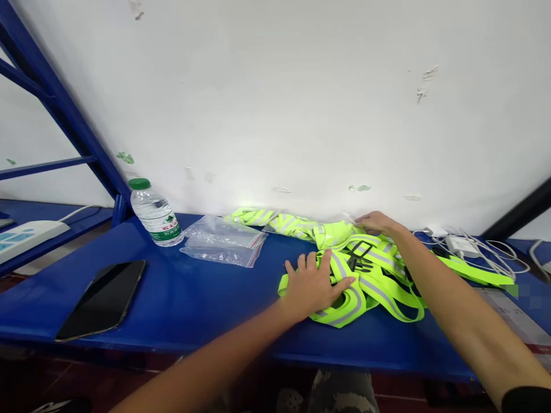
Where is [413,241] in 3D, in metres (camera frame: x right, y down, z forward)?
(0.260, 0.087, 0.316)

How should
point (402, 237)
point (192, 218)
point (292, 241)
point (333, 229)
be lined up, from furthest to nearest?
point (192, 218)
point (292, 241)
point (333, 229)
point (402, 237)

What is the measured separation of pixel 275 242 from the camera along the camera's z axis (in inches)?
20.46

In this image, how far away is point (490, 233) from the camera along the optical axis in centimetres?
51.2

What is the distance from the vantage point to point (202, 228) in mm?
486

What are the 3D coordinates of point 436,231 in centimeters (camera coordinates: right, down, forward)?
(49.7, 10.3, 51.3)

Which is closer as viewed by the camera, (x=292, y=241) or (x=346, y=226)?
(x=346, y=226)

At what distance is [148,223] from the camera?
414 millimetres

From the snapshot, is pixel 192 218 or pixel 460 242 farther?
pixel 192 218

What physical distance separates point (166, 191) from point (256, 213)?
12.55 inches

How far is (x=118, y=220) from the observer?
60.0 cm

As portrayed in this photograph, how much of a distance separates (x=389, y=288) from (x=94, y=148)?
2.607ft

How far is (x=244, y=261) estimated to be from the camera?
0.397 metres

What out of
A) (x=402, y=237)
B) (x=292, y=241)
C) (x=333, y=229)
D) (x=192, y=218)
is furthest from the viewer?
(x=192, y=218)

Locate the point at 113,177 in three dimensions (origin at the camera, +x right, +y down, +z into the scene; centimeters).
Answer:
(-45.0, -10.8, 54.8)

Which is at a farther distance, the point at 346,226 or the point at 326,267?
the point at 346,226

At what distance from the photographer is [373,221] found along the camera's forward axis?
40.5 centimetres

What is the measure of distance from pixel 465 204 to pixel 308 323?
0.667 m

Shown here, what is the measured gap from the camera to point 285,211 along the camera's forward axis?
562 millimetres

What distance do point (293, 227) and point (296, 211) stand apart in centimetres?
8.2

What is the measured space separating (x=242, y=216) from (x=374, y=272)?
0.365 metres

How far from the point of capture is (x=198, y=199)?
60.2 centimetres

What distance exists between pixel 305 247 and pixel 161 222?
358 mm
